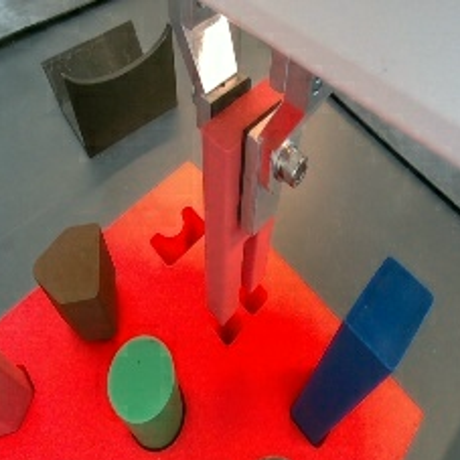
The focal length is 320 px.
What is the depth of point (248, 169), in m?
0.121
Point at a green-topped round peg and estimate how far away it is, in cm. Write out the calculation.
Location: (142, 384)
Edges: (113, 402), (177, 386)
Span in pixels = sqrt((177 - 113)**2 + (402 - 386)**2) = 66 px
Real span ~ 3.1 cm
Depth = focal length * real span / span in pixels = 320 * 3.1 / 66 = 15.0 cm
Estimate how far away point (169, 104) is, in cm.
39.0
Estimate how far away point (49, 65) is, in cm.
37.2
